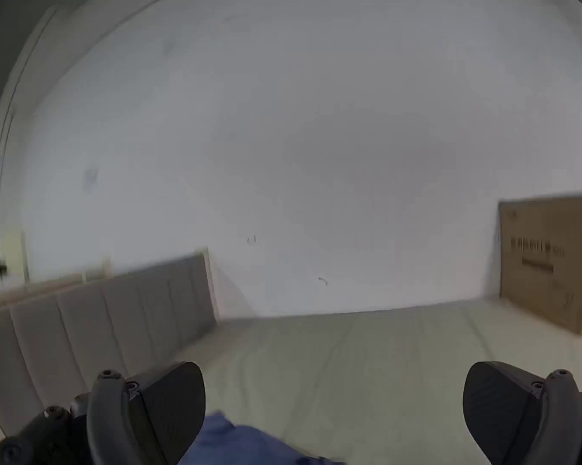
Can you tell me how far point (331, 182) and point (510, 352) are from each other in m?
0.976

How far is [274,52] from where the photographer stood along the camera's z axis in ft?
3.731

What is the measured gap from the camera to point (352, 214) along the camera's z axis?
1.079 metres

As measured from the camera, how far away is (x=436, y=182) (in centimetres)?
98.3

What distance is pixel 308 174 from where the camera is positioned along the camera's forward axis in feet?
3.670

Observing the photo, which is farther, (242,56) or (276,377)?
(242,56)

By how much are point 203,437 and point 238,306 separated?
0.842 m

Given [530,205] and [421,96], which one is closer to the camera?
[530,205]

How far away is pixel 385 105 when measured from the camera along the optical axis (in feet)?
3.341

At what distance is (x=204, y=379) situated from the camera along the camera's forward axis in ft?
2.128

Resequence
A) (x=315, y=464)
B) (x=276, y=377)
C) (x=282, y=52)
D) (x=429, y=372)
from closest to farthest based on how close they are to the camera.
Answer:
(x=315, y=464) < (x=429, y=372) < (x=276, y=377) < (x=282, y=52)

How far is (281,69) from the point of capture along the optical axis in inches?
44.50

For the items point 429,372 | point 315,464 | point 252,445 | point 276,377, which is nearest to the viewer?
point 315,464

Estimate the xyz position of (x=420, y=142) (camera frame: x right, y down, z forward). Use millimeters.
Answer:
(590, -443, 991)

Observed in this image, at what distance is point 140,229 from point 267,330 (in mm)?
1012

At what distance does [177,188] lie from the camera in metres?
1.283

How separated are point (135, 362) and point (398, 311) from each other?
42.55 inches

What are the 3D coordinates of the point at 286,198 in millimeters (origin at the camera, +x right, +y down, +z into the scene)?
(-22, -159, 1146)

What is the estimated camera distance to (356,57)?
1.037 metres

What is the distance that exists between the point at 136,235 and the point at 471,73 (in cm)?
215.0

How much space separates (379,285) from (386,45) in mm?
1267

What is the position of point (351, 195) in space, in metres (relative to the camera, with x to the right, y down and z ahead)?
(0.271, -0.173, 1.078)

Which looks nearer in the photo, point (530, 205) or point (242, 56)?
point (530, 205)
